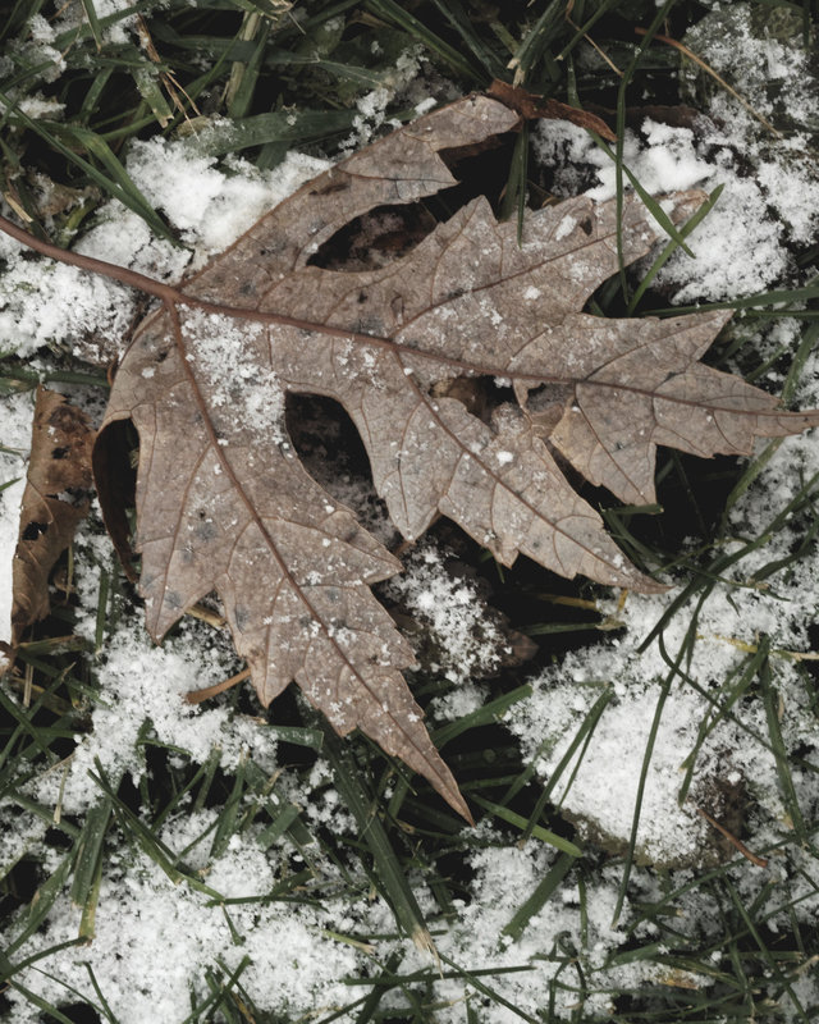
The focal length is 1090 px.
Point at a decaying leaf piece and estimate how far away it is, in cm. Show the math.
Pixel: (50, 502)
Edges: (14, 645), (68, 402)
Apparent span = sqrt((68 - 14)^2 + (645 - 402)^2) = 249 px
True span: about 3.5 cm
Distance = focal length * true span / apparent span = 1090 * 3.5 / 249 = 15.3 cm
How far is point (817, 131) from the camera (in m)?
0.15
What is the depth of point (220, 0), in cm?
14.8
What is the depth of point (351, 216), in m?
0.14
